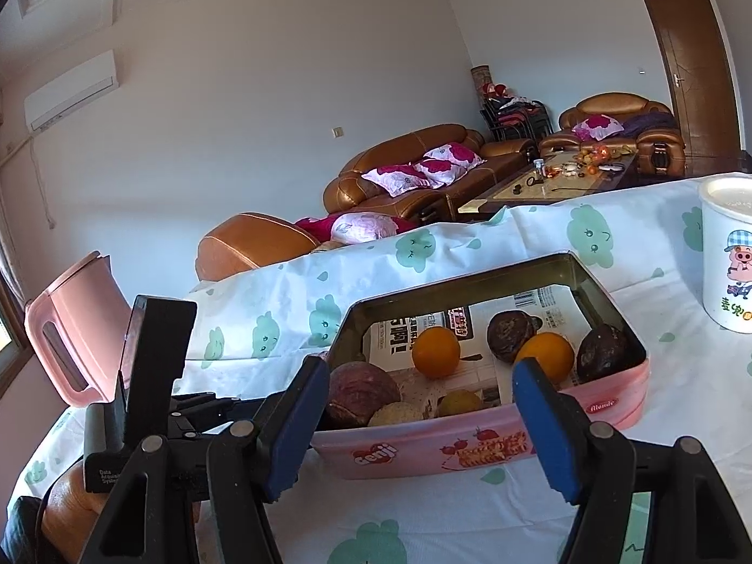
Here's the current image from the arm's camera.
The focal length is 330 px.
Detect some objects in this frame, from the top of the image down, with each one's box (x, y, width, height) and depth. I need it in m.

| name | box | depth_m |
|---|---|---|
| brown leather sofa | [539, 92, 147, 85] | 2.275 |
| pink floral pillow | [572, 115, 51, 26] | 2.747 |
| brown leather sofa | [323, 124, 211, 100] | 2.527 |
| pink floral pillow | [424, 143, 60, 27] | 2.987 |
| coffee table | [458, 151, 179, 70] | 1.731 |
| pink floral pillow | [412, 158, 55, 30] | 2.647 |
| pink floral pillow | [362, 164, 71, 33] | 2.422 |
| pink floral pillow | [330, 211, 85, 33] | 1.427 |
| brown leather armchair | [195, 213, 125, 69] | 1.226 |
| pink tin box | [311, 253, 338, 226] | 0.152 |
| dark purple fruit | [487, 310, 49, 54] | 0.228 |
| dark purple fruit | [577, 323, 51, 59] | 0.171 |
| orange fruit | [411, 327, 50, 52] | 0.233 |
| orange fruit | [515, 331, 60, 53] | 0.190 |
| dark purple fruit | [327, 361, 74, 68] | 0.190 |

